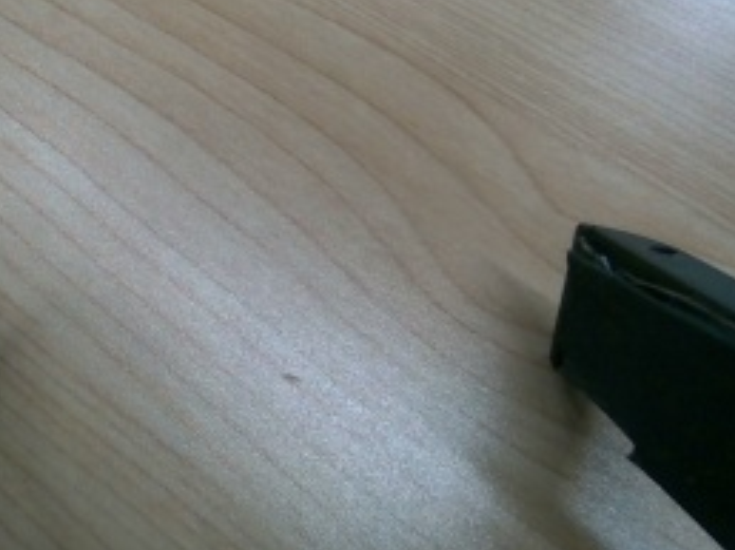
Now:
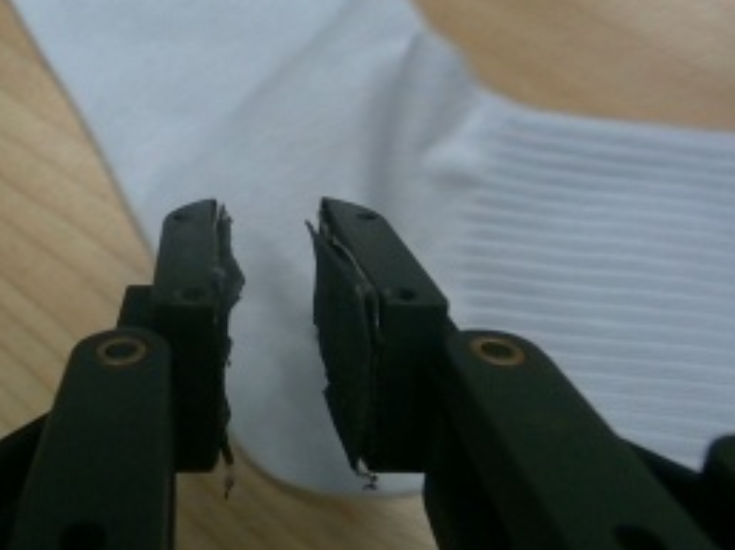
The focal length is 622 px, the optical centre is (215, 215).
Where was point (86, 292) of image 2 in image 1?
[109, 136]
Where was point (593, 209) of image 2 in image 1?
[655, 87]
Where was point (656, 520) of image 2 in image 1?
on the gripper
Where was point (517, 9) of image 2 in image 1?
out of view
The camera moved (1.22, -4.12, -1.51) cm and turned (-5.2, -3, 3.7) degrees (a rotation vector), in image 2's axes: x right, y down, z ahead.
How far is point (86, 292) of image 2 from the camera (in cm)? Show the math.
Match in image 1: (109, 136)
Lens distortion: small
With the camera's turn undone = (109, 136) rotated by (5.2, 3, -3.7) degrees = (134, 85)
Disparity in y = 85 − 292 = -207 px
Pixels from centre = 85 − 215 = -130 px
Depth = (focal length × move down − pixels from centre × move ahead) ÷ disparity = (622 × (-4.12) − (-130) × (-1.51)) ÷ (-207) = (-2562.64 − 196.3) ÷ (-207) = -2758.94 ÷ (-207) = 13.3 cm
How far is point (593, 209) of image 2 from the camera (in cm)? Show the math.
Match in image 1: (655, 87)
Lens distortion: small
With the camera's turn undone = (655, 87) rotated by (5.2, 3, -3.7) degrees = (706, -11)
Disparity in y = -11 − 209 = -220 px
Pixels from centre = -11 − 215 = -226 px
Depth = (focal length × move down − pixels from centre × move ahead) ÷ disparity = (622 × (-4.12) − (-226) × (-1.51)) ÷ (-220) = (-2562.64 − 341.26) ÷ (-220) = -2903.9 ÷ (-220) = 13.2 cm
